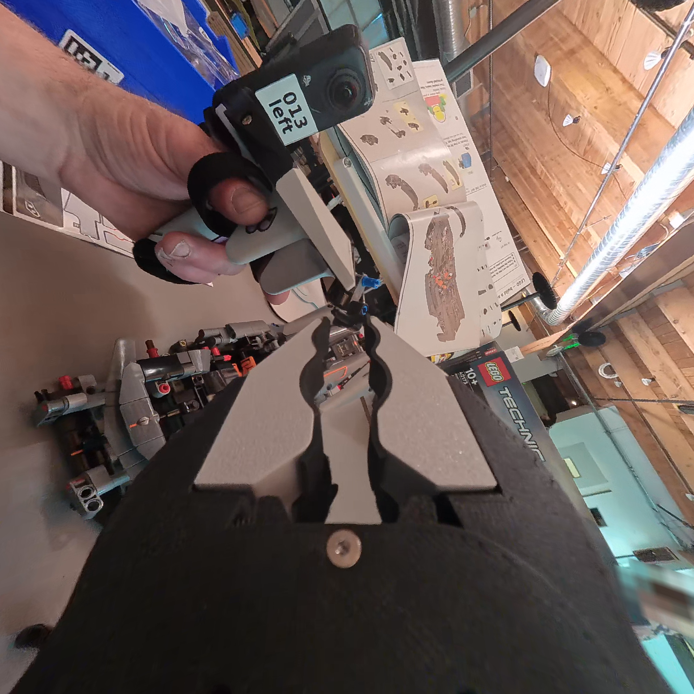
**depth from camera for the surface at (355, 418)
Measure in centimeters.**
Roughly 50.6 cm.

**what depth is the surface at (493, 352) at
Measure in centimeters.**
50.9 cm or so.

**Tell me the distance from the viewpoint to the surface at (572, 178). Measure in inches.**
Maybe 162.0 in.

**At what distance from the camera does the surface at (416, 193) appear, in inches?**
Roughly 17.4 in from the viewpoint.

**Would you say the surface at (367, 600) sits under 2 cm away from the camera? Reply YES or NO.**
NO

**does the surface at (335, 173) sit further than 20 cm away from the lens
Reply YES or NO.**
YES

